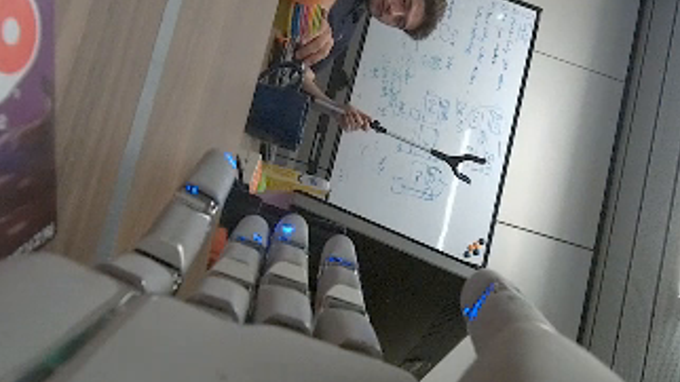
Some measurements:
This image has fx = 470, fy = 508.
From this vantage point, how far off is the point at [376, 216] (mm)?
2027

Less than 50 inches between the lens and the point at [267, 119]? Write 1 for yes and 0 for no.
1

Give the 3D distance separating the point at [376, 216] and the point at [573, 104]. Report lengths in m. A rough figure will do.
1.23

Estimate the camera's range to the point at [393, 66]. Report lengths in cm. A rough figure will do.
207

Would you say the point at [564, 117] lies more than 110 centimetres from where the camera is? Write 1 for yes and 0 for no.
1

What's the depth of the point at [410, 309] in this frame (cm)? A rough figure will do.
78

